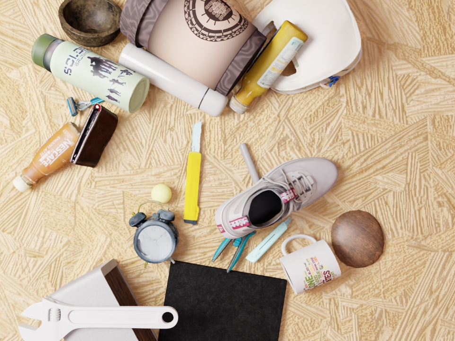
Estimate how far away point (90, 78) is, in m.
0.80
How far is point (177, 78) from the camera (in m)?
0.83
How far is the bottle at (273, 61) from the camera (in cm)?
81.4
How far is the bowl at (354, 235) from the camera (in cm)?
84.4
